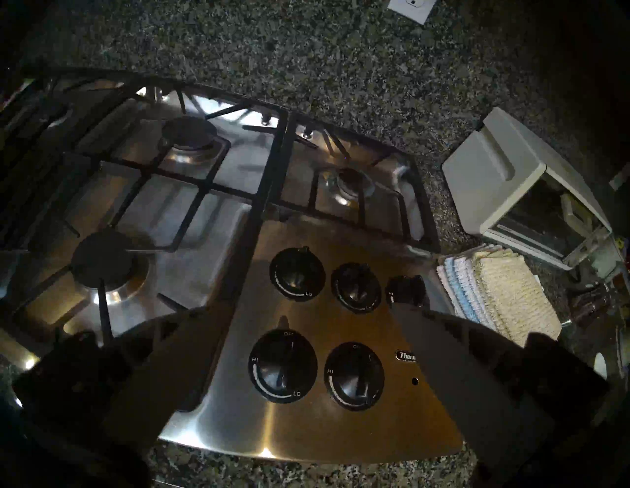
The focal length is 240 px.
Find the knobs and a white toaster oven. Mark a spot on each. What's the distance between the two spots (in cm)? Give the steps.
Knobs: pixel (283, 368), depth: about 22.0 cm
White toaster oven: pixel (522, 190), depth: about 33.6 cm
Gap across the image: about 41.9 cm
Depth gap = 33.6 - 22.0 = 11.6 cm
Distance = sqrt(gap across the image^2 + depth gap^2) = sqrt(41.9^2 + 11.6^2) = 43.5 cm
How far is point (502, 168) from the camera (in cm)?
37.9
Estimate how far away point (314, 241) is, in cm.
31.7
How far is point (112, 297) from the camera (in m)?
0.226
